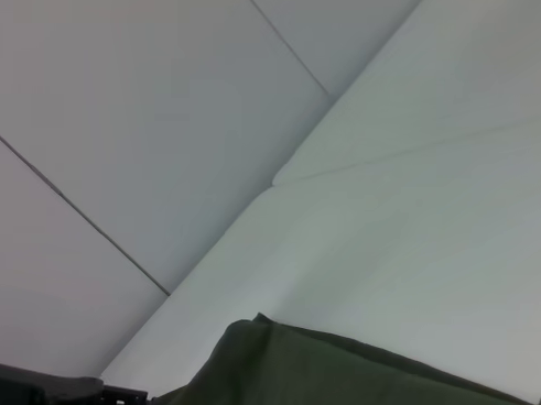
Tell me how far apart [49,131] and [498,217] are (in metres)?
0.576

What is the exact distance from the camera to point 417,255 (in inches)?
19.67

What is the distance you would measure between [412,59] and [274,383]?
22.23 inches

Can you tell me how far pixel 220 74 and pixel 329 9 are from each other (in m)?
0.216

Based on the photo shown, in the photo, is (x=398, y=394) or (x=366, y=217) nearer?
(x=398, y=394)

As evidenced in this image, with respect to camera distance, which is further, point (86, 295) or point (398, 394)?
point (86, 295)

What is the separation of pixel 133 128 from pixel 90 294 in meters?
0.220

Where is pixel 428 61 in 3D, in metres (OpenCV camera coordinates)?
(0.200, -0.180, 0.846)

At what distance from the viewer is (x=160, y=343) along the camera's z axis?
2.479 feet

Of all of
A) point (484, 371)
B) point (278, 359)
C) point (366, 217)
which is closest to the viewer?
point (484, 371)

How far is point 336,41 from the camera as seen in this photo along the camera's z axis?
103.3 cm

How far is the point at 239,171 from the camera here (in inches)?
37.34

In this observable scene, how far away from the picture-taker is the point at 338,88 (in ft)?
3.386

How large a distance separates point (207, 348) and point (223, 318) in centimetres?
4.0

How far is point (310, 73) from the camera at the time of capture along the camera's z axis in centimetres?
101.1

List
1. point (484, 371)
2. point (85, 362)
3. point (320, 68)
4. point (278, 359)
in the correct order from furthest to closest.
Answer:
point (320, 68)
point (85, 362)
point (278, 359)
point (484, 371)

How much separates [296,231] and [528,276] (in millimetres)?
350

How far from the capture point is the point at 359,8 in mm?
1054

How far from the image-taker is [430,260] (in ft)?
1.575

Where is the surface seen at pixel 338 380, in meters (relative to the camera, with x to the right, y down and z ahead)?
(0.043, 0.113, 0.421)

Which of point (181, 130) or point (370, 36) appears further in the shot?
point (370, 36)

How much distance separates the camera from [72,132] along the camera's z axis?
847 mm

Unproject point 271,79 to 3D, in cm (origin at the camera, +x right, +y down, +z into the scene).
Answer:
(0.2, -17.9, 97.9)
